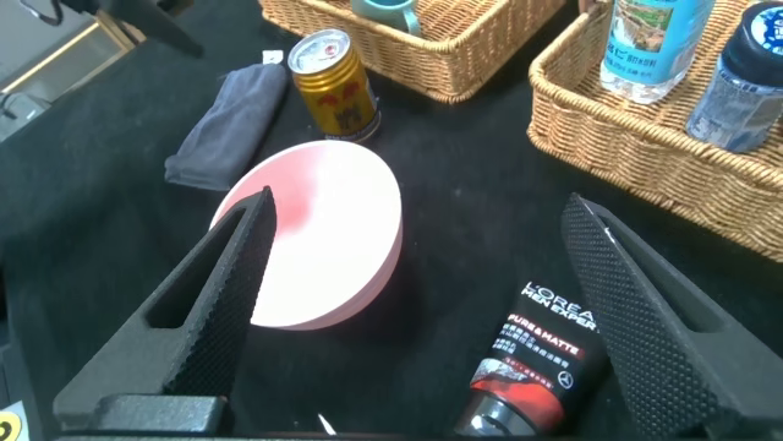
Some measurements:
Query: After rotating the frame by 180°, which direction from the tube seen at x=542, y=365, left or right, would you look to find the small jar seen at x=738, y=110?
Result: left
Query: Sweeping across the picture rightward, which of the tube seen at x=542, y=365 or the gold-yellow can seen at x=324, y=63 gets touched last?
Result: the tube
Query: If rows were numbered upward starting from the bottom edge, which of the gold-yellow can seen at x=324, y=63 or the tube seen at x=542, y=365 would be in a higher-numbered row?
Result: the gold-yellow can
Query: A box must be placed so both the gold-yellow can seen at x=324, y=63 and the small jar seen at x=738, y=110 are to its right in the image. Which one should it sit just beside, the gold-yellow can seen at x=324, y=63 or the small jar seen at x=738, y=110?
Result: the gold-yellow can
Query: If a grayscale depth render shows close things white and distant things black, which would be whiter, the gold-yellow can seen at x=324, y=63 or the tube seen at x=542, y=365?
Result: the tube
